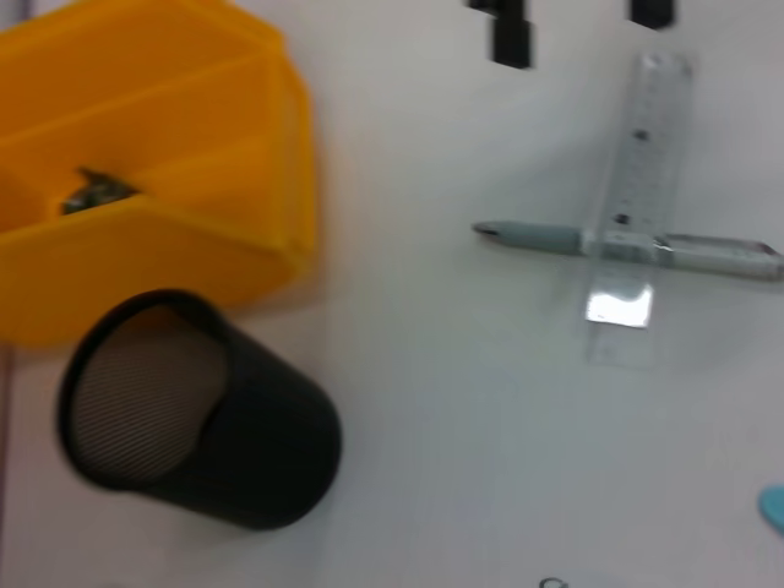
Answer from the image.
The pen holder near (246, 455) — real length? 12.7 cm
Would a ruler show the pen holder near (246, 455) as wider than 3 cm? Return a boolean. true
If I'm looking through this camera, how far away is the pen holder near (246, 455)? 29.7 cm
